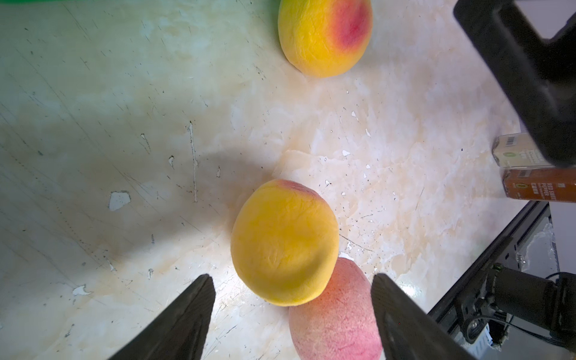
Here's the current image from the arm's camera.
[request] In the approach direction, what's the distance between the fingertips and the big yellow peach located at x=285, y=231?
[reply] I'd say 2.3 cm.
